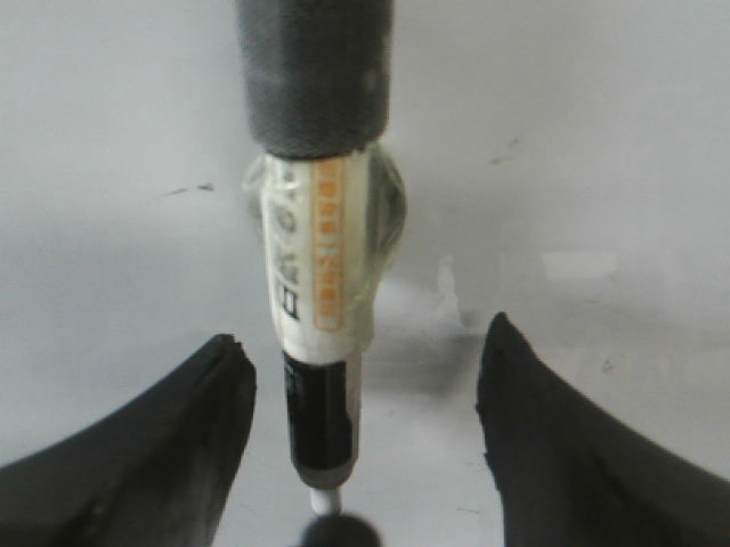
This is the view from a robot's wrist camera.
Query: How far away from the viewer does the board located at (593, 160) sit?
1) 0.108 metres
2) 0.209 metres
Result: 1
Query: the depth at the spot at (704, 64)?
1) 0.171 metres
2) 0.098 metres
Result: 2
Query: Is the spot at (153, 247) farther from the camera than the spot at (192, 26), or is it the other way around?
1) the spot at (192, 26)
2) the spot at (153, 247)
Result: 2
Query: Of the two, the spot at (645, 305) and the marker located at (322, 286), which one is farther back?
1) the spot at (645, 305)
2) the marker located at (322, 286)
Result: 1
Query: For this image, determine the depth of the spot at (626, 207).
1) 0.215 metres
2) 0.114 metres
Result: 2
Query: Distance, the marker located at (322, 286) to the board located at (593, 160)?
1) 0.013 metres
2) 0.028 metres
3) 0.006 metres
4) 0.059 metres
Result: 4
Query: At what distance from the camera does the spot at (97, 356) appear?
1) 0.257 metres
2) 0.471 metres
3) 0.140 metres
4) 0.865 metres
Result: 3
